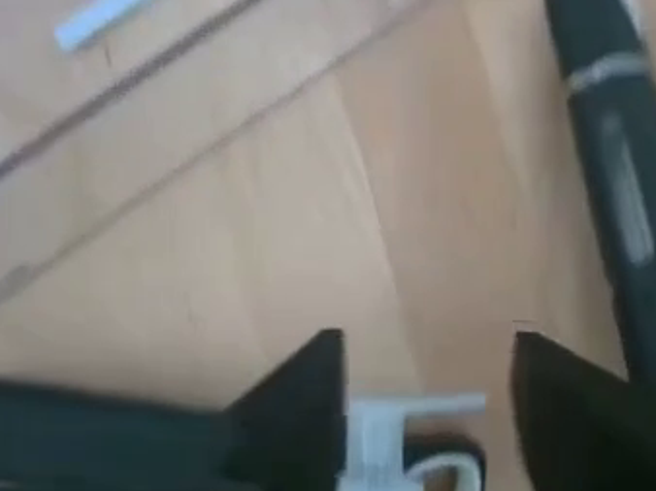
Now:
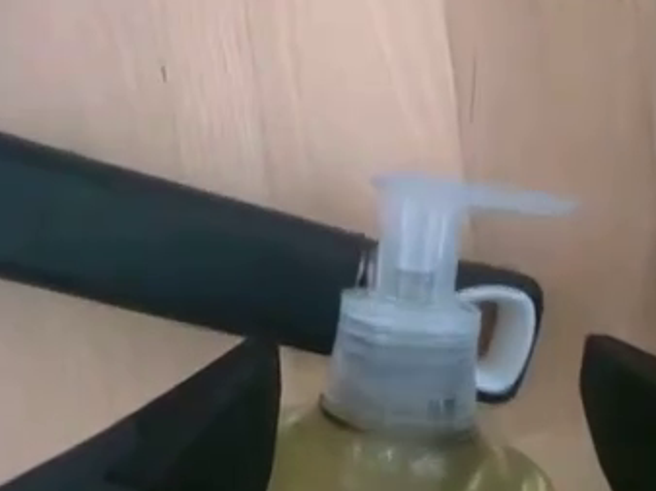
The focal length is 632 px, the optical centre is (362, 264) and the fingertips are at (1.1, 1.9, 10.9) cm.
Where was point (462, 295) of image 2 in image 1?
[416, 470]
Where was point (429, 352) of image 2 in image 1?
out of view
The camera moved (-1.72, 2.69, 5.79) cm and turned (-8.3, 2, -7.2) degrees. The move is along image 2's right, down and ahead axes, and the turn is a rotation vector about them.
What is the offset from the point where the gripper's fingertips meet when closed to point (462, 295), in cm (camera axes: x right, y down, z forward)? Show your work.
Same point in image 1: (416, 470)
Lens distortion: small
With the camera's turn undone = (416, 470) rotated by (8.3, -2, 7.2) degrees = (373, 376)
Disparity in x = 373 − 462 = -89 px
Pixels from centre = 373 − 362 = 11 px
Depth = (focal length × move right − pixels from centre × move ahead) ÷ disparity = (632 × (-1.72) − 11 × 5.79) ÷ (-89) = (-1087.04 − 63.69) ÷ (-89) = -1150.73 ÷ (-89) = 12.9 cm
Right of the camera = (x − centre x) × depth ÷ focal length = (462 − 362) × 12.9 ÷ 632 = 2.0 cm
Down from the camera = (y − centre y) × depth ÷ focal length = (295 − 264) × 12.9 ÷ 632 = 0.6 cm
From the fingertips = (right, down, depth) − fingertips = (2.0, 0.6, 12.9) − (1.1, 1.9, 10.9) = (0.9, -1.3, 2.0) cm
Would the fingertips close on that exact spot? no
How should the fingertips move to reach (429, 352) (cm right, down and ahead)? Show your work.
Same point in image 1: out of view, so can't triangulate
Estimated depth ≈ 10.2 cm
Right of the camera = (x − centre x) × depth ÷ focal length = (429 − 362) × 10.2 ÷ 632 = 1.1 cm
Down from the camera = (y − centre y) × depth ÷ focal length = (352 − 264) × 10.2 ÷ 632 = 1.4 cm
From the fingertips = (right, down, depth) − fingertips = (1.1, 1.4, 10.2) − (1.1, 1.9, 10.9) = (0.0, -0.5, -0.7) cm
Would the fingertips close on that exact spot? yes
